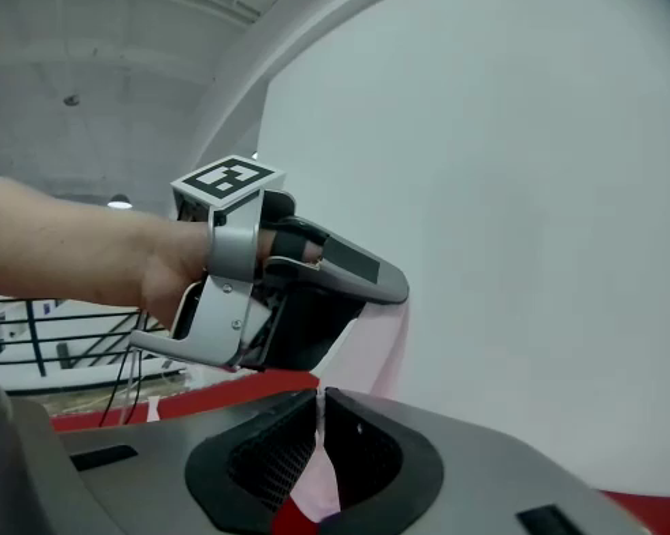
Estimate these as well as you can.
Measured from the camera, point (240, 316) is 10 cm away.
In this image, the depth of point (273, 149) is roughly 81 cm.
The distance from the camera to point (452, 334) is 34 cm.
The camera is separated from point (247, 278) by 11 cm.
